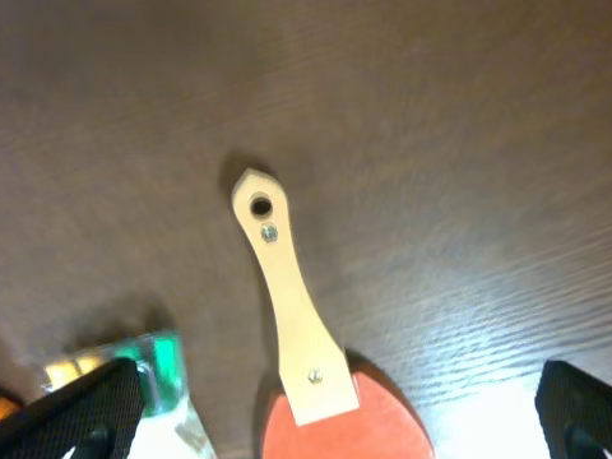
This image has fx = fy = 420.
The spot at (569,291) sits 22.3 centimeters from the camera.
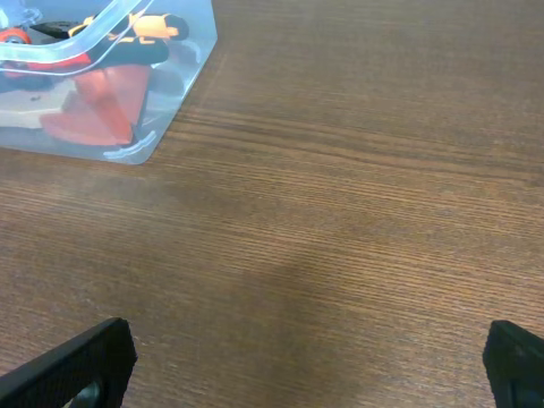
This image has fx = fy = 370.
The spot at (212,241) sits 23.0 centimeters from the camera.
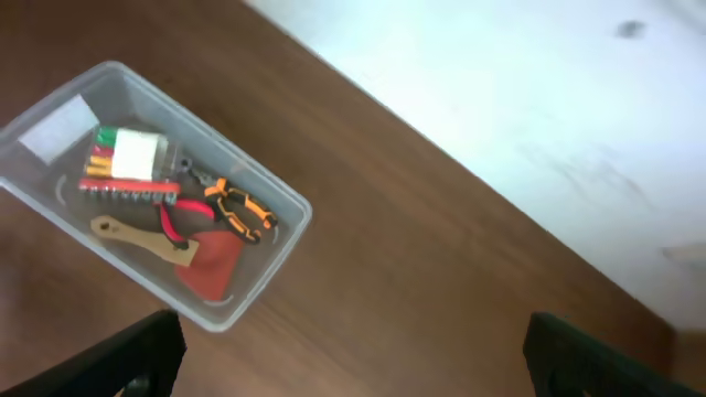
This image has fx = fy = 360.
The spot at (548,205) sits 63.2 centimeters from the camera.
